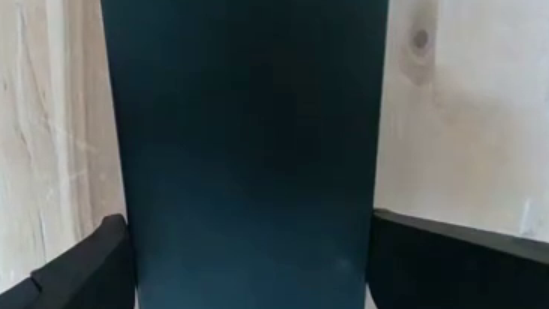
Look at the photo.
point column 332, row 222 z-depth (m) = 0.095
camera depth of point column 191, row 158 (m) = 0.089
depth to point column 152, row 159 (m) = 0.089
